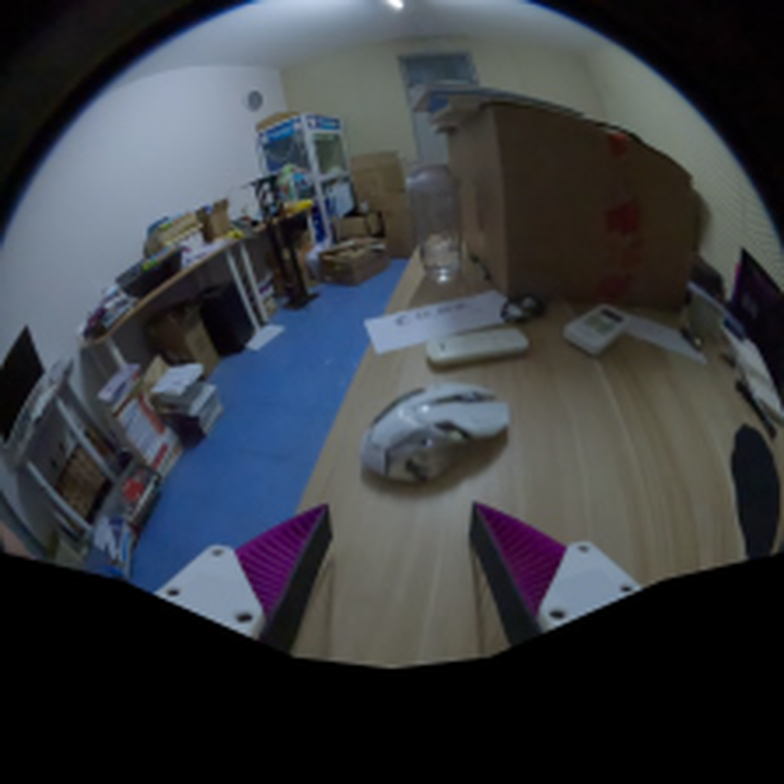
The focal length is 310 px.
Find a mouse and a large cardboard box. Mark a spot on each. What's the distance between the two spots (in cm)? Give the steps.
Mouse: pixel (421, 435), depth ≈ 22.3 cm
Large cardboard box: pixel (554, 201), depth ≈ 31.2 cm
Difference across the image ≈ 35.4 cm
Depth difference = 31.2 − 22.3 = 8.9 cm
Distance = √(difference across the image² + depth difference²) = √(35.4² + 8.9²) = 36.5 cm
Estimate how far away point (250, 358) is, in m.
1.893
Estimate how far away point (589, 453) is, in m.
0.221
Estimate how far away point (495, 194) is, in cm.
35.8
